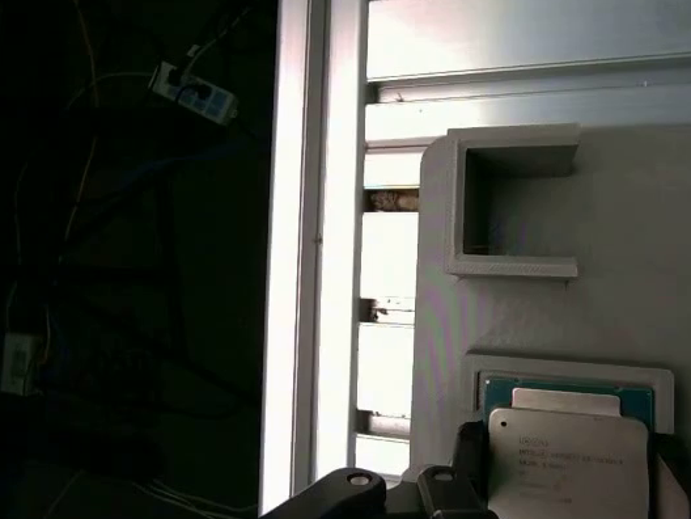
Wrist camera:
Q: Q: distance between the grey holder seen at <520, 266> and the spot at pixel <173, 473>? No need to be exact.
A: 125 centimetres
Q: How far does the cpu seen at <571, 481> lie from the point of view of this shot? No need to be exact.
A: 13 centimetres
Q: the depth at the spot at pixel <538, 340>? No need to be exact.
A: 14 centimetres
Q: What depth would a depth sensor at the camera report for the grey holder seen at <520, 266>? No need to be exact.
A: 13 centimetres
Q: I want to know how far the spot at pixel <573, 169> is from the cpu seen at <571, 481>. No need to be exact.
A: 8 centimetres
Q: Distance from camera to the spot at pixel <195, 388> minus distance to the spot at pixel <546, 89>: what is it? No need to be exact.
A: 103 centimetres
